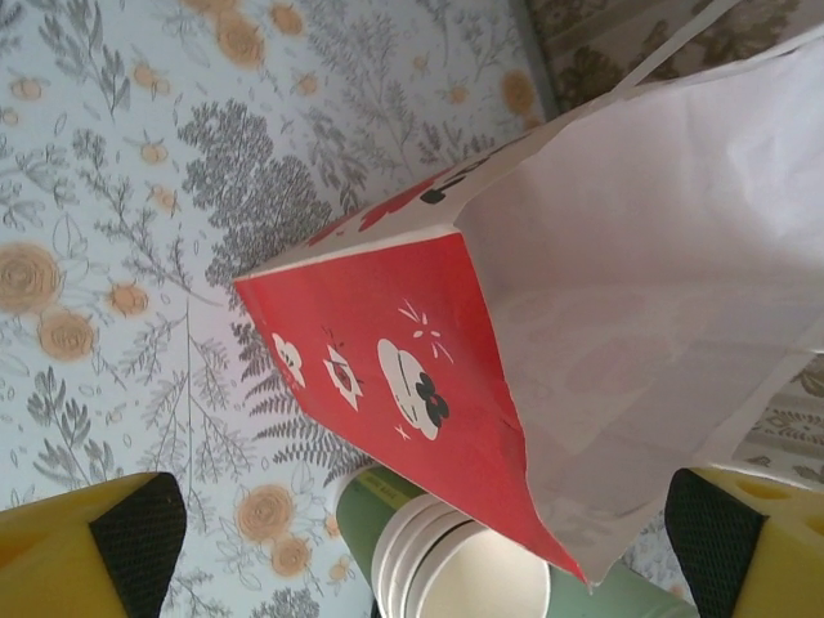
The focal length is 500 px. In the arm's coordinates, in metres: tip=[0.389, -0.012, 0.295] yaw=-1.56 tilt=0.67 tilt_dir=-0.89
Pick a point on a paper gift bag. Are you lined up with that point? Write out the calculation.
Paper gift bag: at (561, 325)
Where the gripper would land if lowered straight down: (200, 345)
Gap right in the image ≈ 0.200 m
Gap up in the image ≈ 0.010 m
Image right, in the arm's axes = (cos(yaw), sin(yaw)) = (cos(-1.56), sin(-1.56)) = (0.011, -1.000)
Image up, in the arm's axes = (-sin(yaw), cos(yaw)) = (1.000, 0.011)
Move = gap right · image right + gap up · image up = 0.200 · (0.011, -1.000) + 0.010 · (1.000, 0.011) = (0.012, -0.200) m
New position = tip + move = (0.389, -0.012) + (0.012, -0.200) = (0.401, -0.212) m
Distance to move = √(0.012² + (-0.200)²) = 0.200 m
Lined up (within 0.02 m)? 0.200 ≥ 0.02, so no
